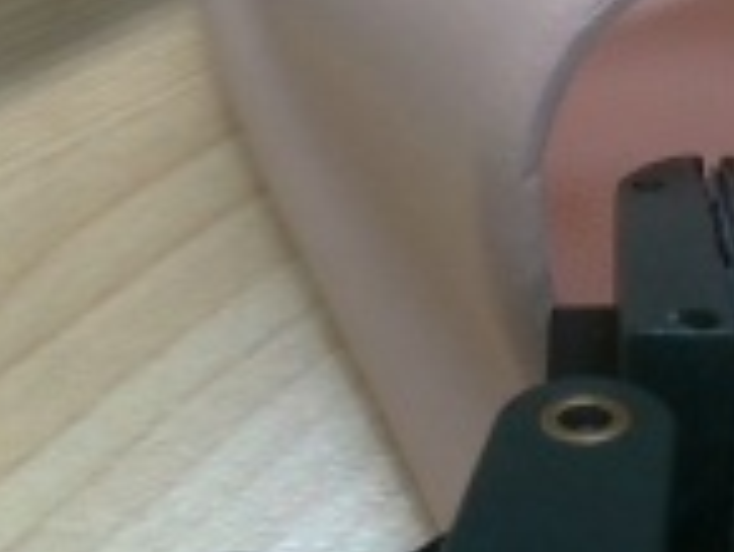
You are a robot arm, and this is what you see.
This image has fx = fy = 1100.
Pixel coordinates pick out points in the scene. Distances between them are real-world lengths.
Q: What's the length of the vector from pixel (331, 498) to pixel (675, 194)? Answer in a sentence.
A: Taking depth into account, pixel (331, 498) and pixel (675, 194) are 2.5 inches apart.
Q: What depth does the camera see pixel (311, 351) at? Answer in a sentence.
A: The image puts pixel (311, 351) at a depth of 6.0 inches.
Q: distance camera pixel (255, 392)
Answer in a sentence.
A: Pixel (255, 392) lies at roughly 5.9 inches from the camera.
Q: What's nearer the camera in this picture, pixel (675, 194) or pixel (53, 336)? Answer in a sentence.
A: Depth-wise, of pixel (675, 194) and pixel (53, 336), the nearer is pixel (675, 194).
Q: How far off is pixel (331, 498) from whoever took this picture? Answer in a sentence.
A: Pixel (331, 498) sits 5.6 inches from the camera.
